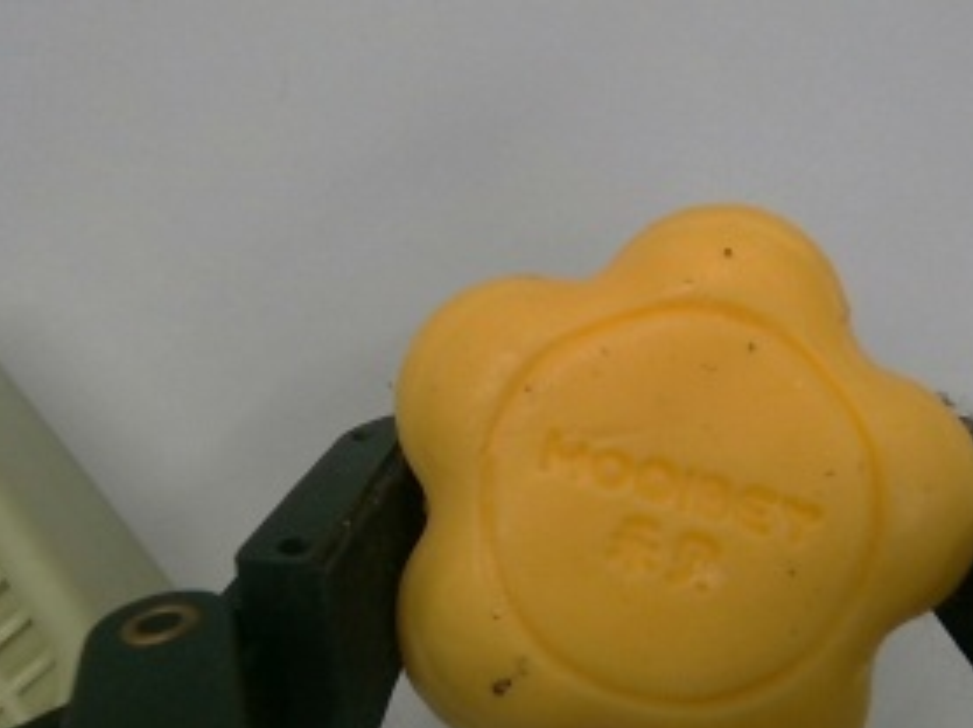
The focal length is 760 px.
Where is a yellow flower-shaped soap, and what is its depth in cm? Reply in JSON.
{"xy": [708, 498], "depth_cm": 6.8}
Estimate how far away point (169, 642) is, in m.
0.063
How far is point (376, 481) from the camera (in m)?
0.080
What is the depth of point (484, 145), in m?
0.190
